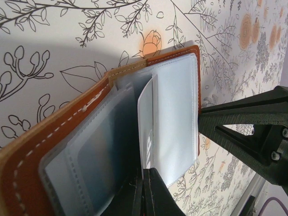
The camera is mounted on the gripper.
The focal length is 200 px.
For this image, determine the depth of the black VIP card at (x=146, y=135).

107mm

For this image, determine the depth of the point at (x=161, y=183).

73mm

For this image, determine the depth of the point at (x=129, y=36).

106mm

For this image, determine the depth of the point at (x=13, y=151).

70mm

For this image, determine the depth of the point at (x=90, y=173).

89mm

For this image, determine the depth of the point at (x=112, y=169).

100mm

